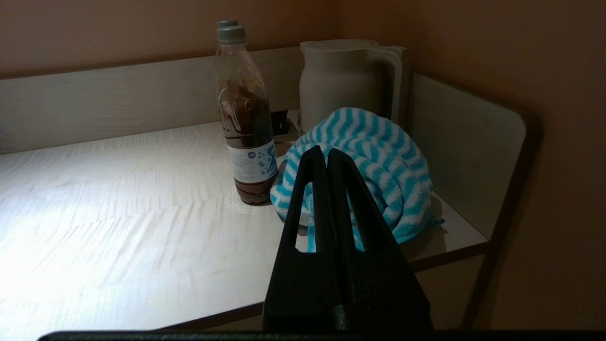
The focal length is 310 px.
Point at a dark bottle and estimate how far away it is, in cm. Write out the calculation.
Position in the image: (243, 103)
Edge pixels: (228, 26), (262, 203)
Size in the image = sqrt((262 - 228)^2 + (203 - 26)^2) = 180 px
True size: about 23.8 cm
Depth = focal length * true size / size in the image = 310 * 23.8 / 180 = 41.0 cm
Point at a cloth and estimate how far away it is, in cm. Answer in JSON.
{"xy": [362, 134], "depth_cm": 39.1}
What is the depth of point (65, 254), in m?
0.39
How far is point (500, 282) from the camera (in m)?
0.38
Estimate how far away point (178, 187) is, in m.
0.51
